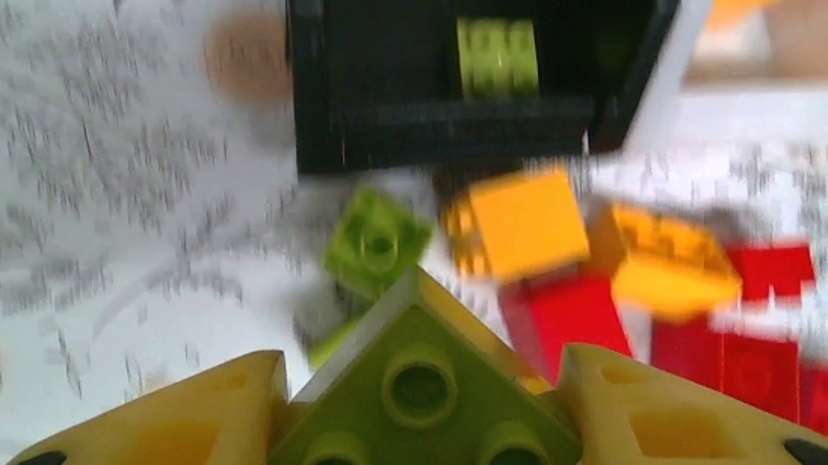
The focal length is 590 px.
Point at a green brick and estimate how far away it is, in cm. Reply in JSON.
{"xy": [380, 240], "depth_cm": 20.8}
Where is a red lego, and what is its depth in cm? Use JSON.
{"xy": [778, 269], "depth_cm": 22.5}
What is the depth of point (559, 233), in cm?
20.9
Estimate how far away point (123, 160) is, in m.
0.213
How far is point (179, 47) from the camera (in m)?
0.226
